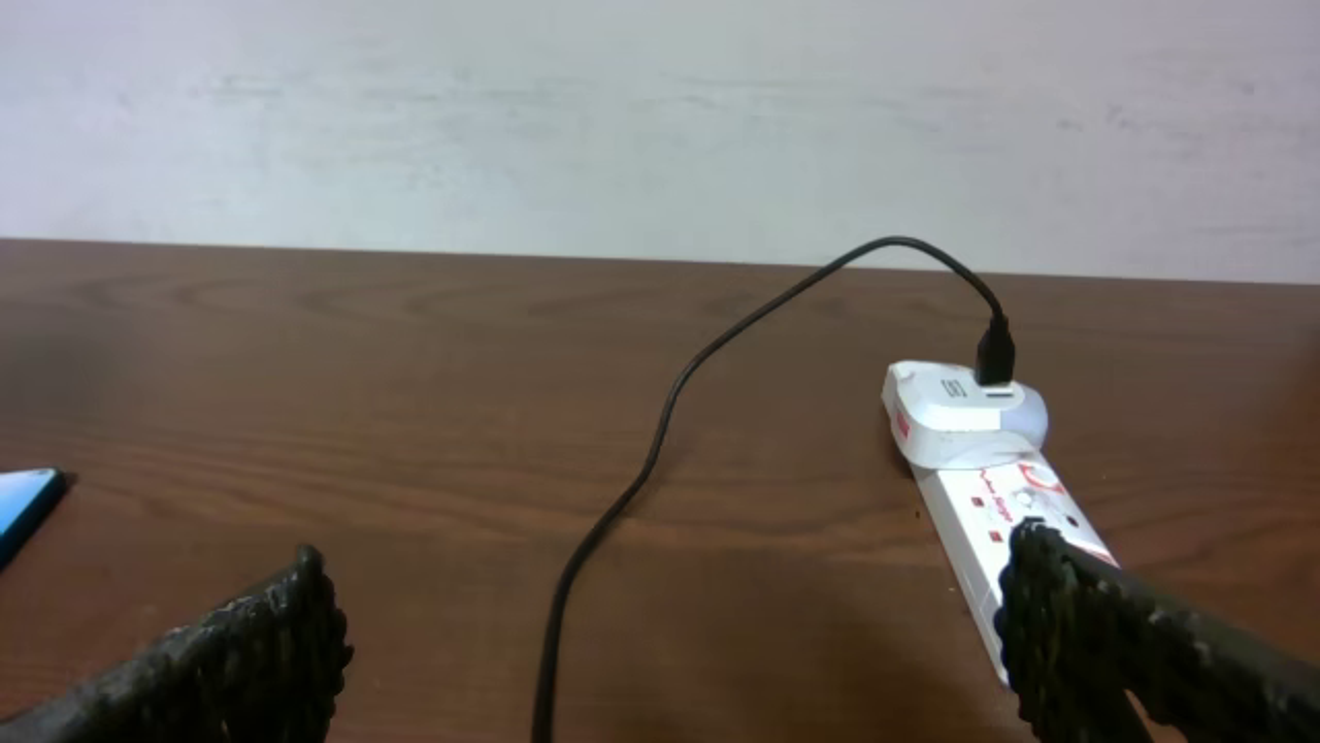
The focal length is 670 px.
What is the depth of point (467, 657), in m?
0.269
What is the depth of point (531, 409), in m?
0.416
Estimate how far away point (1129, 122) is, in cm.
53.7
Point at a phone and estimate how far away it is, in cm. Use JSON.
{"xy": [34, 488], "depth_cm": 33.7}
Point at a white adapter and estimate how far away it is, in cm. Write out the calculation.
Location: (970, 426)
Edges: (938, 528), (1057, 476)
Size in pixels = √((1057 - 938)² + (528 - 476)²) = 130 px
Real size ≈ 6.5 cm
Distance from the camera = focal length × real size / size in pixels = 670 × 6.5 / 130 = 33.5 cm
